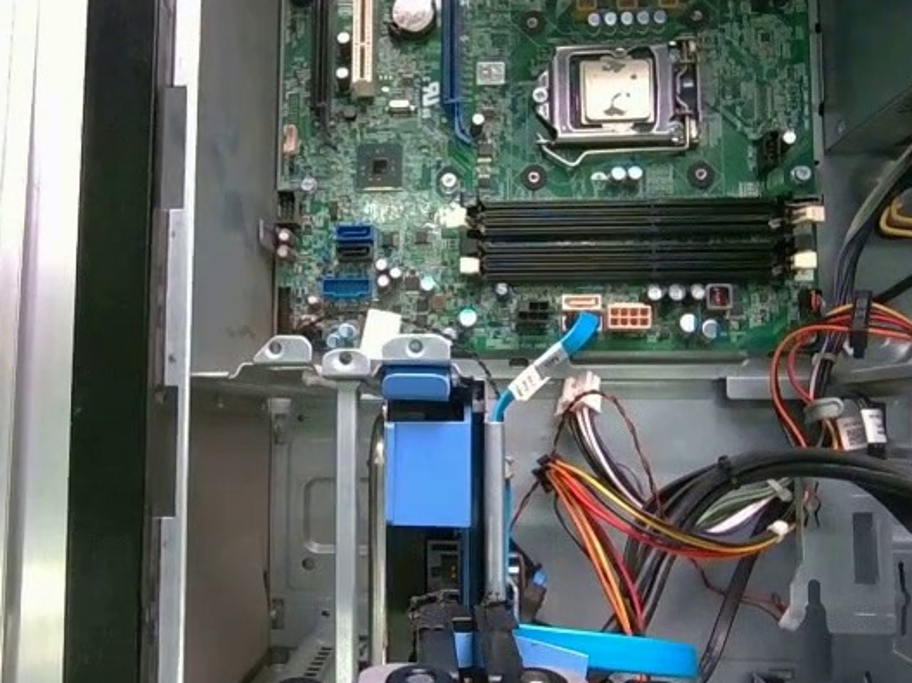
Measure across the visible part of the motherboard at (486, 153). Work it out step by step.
True span ≈ 24.7 cm
Opposite edges: (279, 153), (814, 153)
Apparent span = 814 - 279 = 535 px
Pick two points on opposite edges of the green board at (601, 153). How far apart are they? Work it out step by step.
True span ≈ 24.4 cm
Opposite edges: (282, 153), (812, 153)
Apparent span = 812 - 282 = 530 px
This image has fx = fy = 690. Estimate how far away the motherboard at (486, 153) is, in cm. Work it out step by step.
Distance from the camera = focal length · true span / apparent span = 690 · 24.7 / 535 = 31.9 cm
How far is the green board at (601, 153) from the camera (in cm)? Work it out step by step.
Distance from the camera = focal length · true span / apparent span = 690 · 24.4 / 530 = 31.8 cm
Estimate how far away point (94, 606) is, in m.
0.162
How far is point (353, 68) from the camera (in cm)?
31.4
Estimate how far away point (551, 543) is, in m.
0.320
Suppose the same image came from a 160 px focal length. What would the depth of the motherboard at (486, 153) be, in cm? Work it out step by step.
Distance from the camera = focal length · true span / apparent span = 160 · 24.7 / 535 = 7.4 cm
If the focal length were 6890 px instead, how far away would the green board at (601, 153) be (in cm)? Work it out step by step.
Distance from the camera = focal length · true span / apparent span = 6890 · 24.4 / 530 = 317.2 cm
